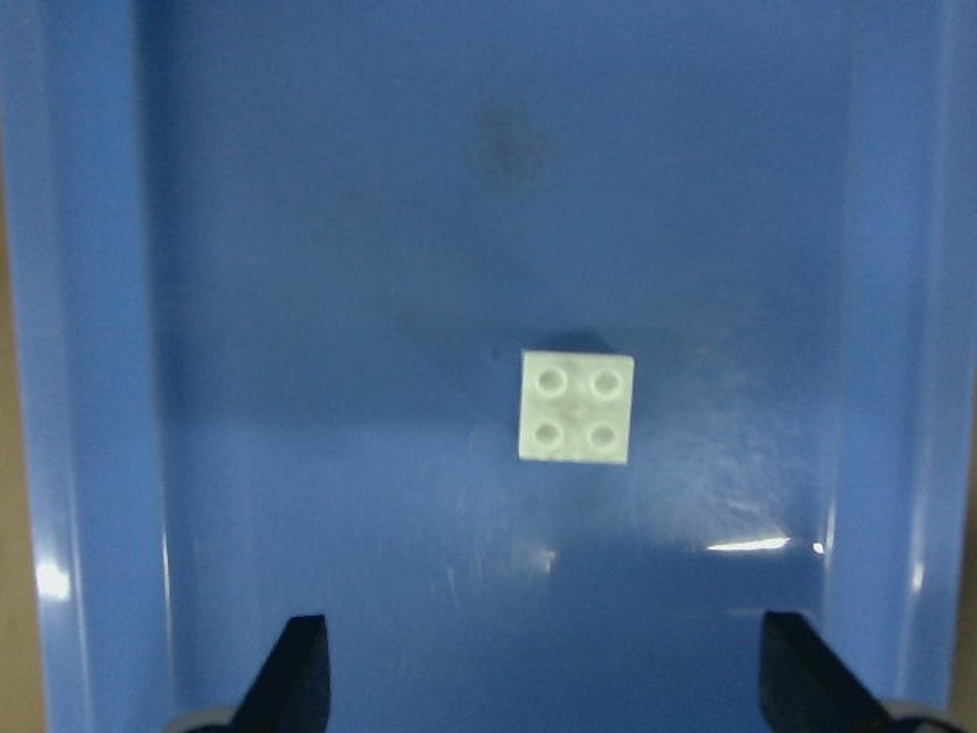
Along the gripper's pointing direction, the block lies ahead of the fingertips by 49 mm.
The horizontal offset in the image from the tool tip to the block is 11 mm right.
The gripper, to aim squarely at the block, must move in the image up.
